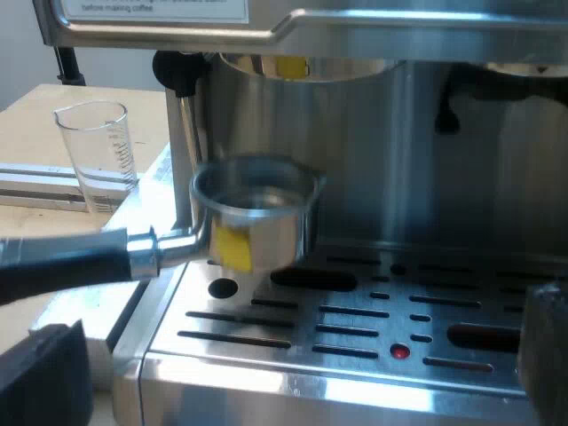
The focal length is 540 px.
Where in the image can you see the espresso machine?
(426, 133)

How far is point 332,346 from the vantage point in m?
0.30

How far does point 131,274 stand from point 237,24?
0.12 metres

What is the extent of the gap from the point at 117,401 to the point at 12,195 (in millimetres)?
294

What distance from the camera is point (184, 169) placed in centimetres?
36.6

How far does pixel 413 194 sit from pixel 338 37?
0.582 feet

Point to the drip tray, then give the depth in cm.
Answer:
(373, 328), 31.5 cm

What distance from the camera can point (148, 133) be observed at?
2.076ft

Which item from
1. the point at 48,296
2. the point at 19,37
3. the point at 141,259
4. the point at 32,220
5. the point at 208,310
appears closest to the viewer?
the point at 141,259

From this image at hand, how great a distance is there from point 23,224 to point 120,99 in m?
0.27

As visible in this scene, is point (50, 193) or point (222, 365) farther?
point (50, 193)

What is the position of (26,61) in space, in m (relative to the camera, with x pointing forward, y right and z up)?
(1.202, -0.584, 0.355)

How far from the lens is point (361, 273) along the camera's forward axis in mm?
353

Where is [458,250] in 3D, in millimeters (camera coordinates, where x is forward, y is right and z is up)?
(370, 113, -19)

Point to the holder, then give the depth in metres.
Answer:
(257, 217), 0.245 metres

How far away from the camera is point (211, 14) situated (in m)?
0.19

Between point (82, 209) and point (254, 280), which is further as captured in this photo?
point (82, 209)

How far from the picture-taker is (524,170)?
0.33 m

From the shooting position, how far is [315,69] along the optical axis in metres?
0.22

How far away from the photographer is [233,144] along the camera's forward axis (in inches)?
13.66

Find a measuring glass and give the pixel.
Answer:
(98, 151)

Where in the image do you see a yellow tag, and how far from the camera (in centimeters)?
(232,247), 25.5 centimeters
